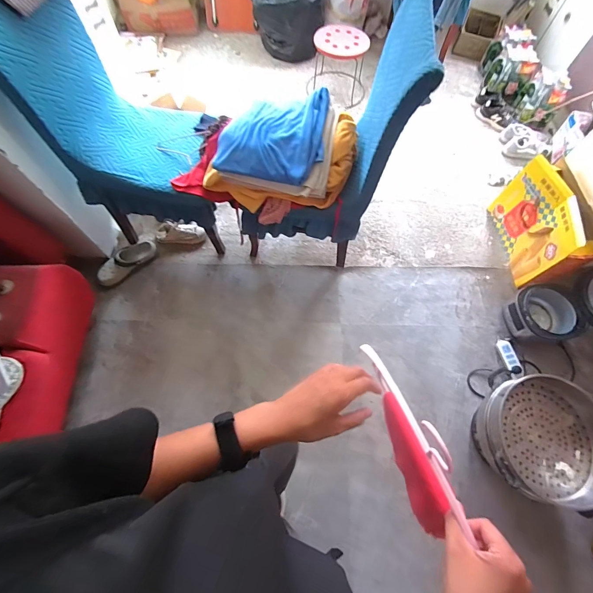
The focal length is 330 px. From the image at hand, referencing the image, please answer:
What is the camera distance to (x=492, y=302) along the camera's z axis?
1526mm

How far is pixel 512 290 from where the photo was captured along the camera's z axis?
1542 mm

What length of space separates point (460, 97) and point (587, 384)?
5.689 ft

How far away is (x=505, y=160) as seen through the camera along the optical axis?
5.777 ft

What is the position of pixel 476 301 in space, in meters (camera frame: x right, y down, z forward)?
(0.828, 0.015, 1.514)

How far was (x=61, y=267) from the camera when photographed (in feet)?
3.752

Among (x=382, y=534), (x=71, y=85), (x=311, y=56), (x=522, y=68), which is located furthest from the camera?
(x=311, y=56)

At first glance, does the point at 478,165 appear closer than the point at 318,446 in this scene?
No

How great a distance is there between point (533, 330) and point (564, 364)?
227 millimetres

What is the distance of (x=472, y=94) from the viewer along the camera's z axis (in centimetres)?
197.3

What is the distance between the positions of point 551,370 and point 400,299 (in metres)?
0.687

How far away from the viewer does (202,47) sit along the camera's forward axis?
2.068 metres

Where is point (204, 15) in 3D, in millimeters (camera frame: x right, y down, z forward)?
(-605, -1858, 2063)

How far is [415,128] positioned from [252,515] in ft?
6.494

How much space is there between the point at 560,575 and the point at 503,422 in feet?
1.775

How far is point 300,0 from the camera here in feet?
5.822

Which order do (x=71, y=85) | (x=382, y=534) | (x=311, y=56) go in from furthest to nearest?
1. (x=311, y=56)
2. (x=382, y=534)
3. (x=71, y=85)

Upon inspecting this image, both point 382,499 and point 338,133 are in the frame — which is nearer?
point 338,133

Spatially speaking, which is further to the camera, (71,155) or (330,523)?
(330,523)

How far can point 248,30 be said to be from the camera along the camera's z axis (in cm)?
208.0

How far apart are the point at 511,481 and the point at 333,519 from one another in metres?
0.599

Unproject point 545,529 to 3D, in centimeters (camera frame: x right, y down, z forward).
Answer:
(88.6, 81.8, 123.8)

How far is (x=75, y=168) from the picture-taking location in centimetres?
108.8
